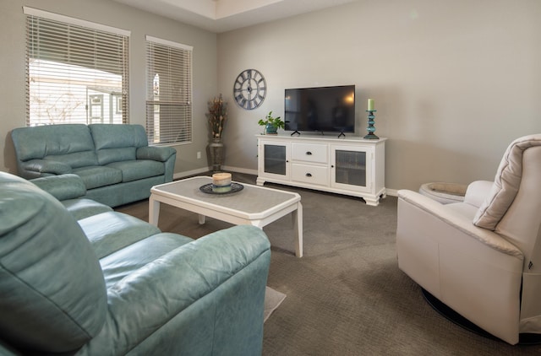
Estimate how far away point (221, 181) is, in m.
2.414
